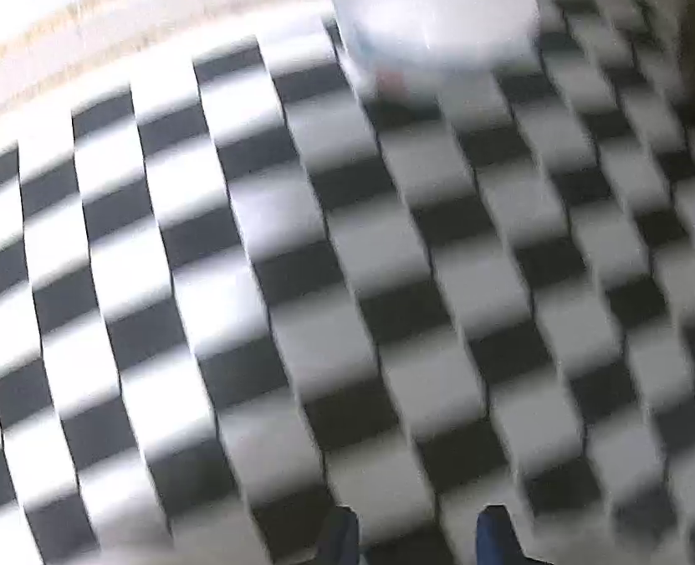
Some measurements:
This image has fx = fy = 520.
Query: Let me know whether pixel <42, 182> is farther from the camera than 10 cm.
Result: yes
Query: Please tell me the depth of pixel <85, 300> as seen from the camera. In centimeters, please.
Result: 26.5 cm
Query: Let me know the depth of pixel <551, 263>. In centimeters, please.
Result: 26.5 cm
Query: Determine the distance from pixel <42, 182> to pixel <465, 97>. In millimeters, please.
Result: 272 mm
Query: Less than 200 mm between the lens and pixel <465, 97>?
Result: no
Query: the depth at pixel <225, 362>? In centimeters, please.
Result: 25.1 cm
